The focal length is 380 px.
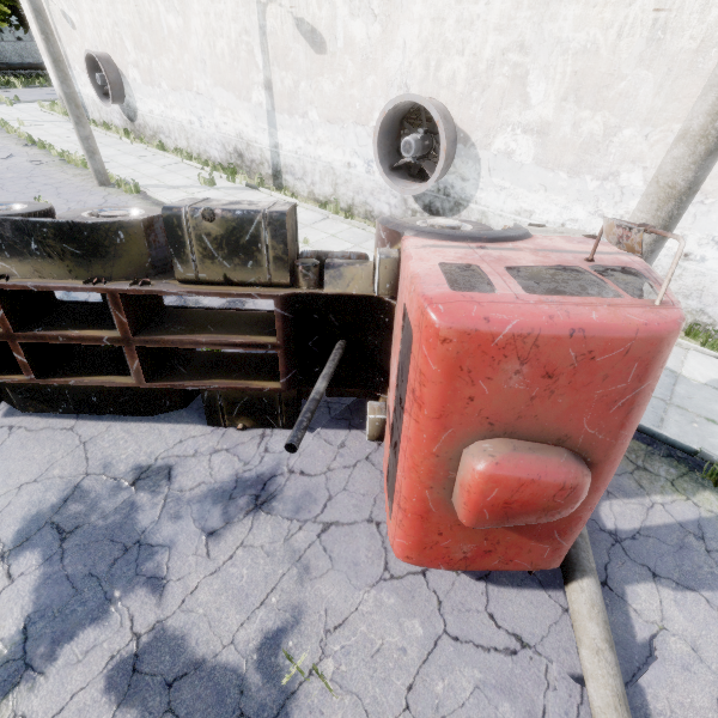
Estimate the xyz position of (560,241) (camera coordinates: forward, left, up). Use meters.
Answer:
(4.12, -2.16, 1.26)

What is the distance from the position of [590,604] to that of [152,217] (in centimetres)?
653

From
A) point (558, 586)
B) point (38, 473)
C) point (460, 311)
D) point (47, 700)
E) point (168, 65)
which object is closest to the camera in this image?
point (460, 311)

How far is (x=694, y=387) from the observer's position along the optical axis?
6846 mm

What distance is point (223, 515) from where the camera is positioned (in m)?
4.74

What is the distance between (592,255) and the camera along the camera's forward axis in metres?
3.40

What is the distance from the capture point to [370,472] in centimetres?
529

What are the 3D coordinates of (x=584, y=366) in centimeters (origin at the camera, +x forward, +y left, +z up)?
(257, -152, -6)

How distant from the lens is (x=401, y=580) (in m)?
4.22

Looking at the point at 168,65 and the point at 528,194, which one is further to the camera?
the point at 168,65

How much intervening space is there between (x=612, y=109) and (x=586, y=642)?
8.72 meters

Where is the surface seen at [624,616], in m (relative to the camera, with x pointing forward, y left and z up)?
(4.01, -2.83, -2.75)

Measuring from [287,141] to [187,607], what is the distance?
1365cm

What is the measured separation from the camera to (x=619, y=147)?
24.7 ft

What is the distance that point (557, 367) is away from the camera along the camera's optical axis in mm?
2571

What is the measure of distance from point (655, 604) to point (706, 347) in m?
5.85

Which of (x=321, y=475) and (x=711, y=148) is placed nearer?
(x=711, y=148)

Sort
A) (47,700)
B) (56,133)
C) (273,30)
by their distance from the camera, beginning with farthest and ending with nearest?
(56,133) > (273,30) > (47,700)

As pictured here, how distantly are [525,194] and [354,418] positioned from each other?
690 cm

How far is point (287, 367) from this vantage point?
5.06m

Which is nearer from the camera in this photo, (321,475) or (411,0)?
(321,475)

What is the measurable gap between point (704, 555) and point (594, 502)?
2.67 meters

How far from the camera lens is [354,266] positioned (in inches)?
184
